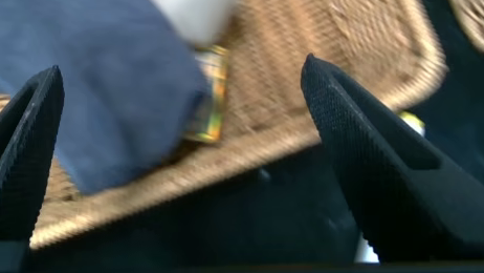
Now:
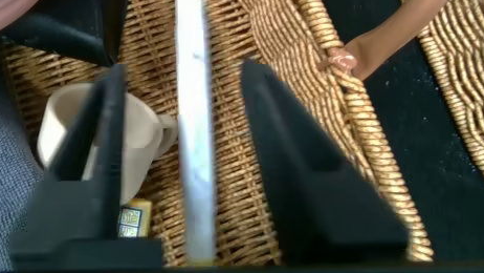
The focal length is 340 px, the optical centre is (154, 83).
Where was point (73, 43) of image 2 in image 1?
out of view
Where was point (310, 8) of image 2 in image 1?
out of view
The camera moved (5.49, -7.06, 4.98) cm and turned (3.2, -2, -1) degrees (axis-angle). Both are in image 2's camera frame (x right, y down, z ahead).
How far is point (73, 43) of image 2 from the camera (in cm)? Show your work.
Same point in image 1: out of view, so can't triangulate
Depth by eye ≈ 17.8 cm
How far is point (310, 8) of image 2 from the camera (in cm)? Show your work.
Same point in image 1: out of view, so can't triangulate
Depth by eye ≈ 15.4 cm
